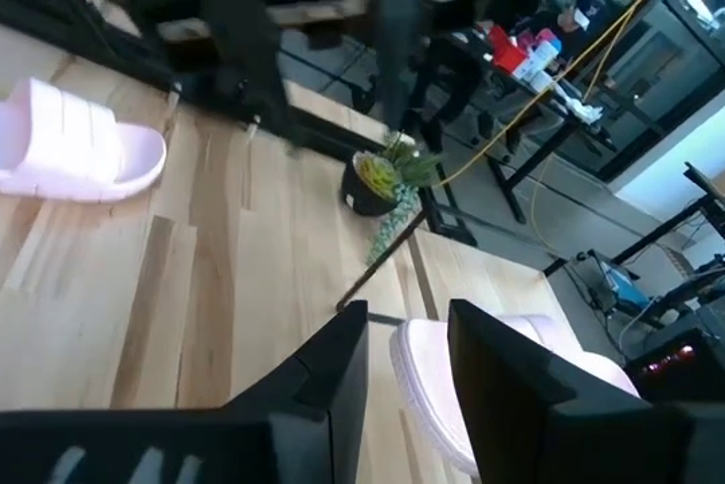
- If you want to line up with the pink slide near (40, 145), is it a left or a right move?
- Left
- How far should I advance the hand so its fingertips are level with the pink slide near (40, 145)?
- About 26.0 centimetres
